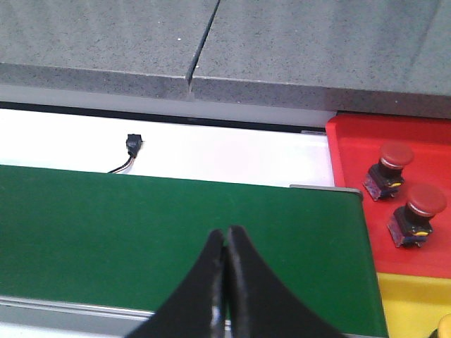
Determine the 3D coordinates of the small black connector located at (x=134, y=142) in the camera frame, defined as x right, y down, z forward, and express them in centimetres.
(-13.2, -2.7, 51.3)
